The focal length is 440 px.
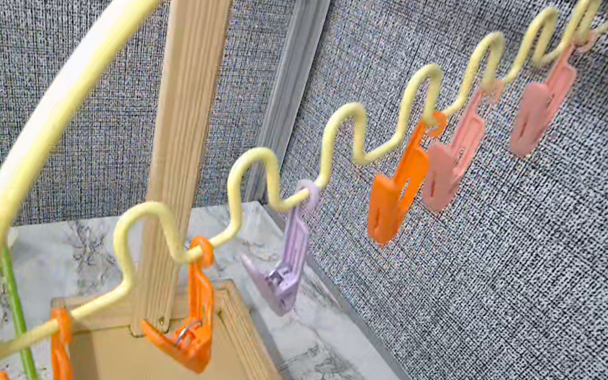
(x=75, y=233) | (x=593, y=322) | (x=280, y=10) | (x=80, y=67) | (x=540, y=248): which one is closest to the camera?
(x=80, y=67)

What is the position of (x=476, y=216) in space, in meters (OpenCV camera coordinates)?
(0.200, 0.035, 0.577)

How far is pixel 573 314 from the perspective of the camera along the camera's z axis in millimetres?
481

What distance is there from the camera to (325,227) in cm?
79.7

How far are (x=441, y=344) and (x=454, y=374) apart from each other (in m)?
0.037

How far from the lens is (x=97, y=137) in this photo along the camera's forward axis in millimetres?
660

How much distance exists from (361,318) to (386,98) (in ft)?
1.017

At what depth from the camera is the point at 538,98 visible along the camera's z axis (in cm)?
32.4

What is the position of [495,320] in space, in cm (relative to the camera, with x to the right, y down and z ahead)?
(21.6, 14.5, 54.4)

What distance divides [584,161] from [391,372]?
1.069ft

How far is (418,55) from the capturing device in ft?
2.125

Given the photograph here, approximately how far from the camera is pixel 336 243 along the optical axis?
0.775 meters

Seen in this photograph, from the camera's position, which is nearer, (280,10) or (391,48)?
(391,48)

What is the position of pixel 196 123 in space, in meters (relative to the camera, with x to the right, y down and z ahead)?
(-0.102, -0.057, 0.403)

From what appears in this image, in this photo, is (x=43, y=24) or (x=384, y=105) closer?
(x=43, y=24)

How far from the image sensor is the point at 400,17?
26.41 inches

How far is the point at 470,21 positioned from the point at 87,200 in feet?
1.968

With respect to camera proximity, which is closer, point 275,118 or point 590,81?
point 590,81

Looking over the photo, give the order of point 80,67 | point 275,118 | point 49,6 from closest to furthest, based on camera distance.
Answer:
1. point 80,67
2. point 49,6
3. point 275,118

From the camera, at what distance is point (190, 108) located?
0.392 meters

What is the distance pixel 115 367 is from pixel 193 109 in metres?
0.304

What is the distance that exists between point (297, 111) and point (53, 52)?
16.81 inches

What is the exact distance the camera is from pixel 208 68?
15.11 inches
